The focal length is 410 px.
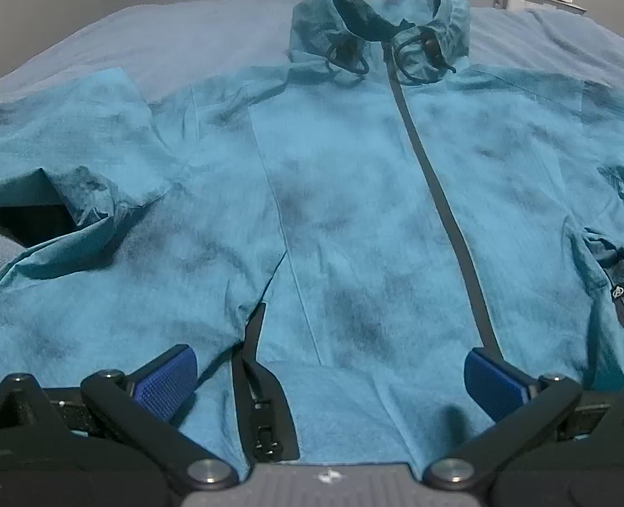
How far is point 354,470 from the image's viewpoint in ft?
0.201

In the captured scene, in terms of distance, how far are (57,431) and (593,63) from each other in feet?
3.235

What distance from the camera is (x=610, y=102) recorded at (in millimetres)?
486

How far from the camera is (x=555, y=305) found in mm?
294

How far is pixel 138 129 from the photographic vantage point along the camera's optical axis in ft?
1.236

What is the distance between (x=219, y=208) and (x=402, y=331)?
187 millimetres

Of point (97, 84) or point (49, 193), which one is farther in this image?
point (97, 84)

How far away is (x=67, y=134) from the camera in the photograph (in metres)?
0.324

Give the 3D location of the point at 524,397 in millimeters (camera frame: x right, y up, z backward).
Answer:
(57, -39, -96)

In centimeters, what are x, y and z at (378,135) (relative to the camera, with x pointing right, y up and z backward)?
(7.2, 12.8, -43.2)

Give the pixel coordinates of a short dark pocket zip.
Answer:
[259, 380]

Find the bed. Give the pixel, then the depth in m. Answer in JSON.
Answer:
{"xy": [187, 43], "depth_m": 0.700}

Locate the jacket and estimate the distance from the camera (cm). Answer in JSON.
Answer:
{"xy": [347, 191], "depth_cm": 37.6}

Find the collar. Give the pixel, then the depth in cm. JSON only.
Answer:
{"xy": [375, 20], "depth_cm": 55.7}

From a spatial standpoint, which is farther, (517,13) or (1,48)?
(1,48)

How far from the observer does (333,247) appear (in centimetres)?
33.8

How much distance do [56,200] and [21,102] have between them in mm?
234

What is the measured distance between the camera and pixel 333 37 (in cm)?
53.9

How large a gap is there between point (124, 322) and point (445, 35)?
579 mm

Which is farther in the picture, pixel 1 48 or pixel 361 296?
pixel 1 48

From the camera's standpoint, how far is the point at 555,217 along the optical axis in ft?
1.135
